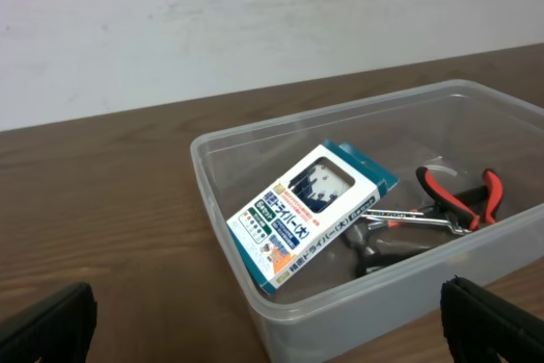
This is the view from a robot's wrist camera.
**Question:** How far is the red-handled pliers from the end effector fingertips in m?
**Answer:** 0.275 metres

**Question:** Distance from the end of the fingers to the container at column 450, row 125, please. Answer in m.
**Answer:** 0.371 metres

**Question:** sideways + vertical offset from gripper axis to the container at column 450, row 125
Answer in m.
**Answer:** right 0.200 metres and down 0.047 metres

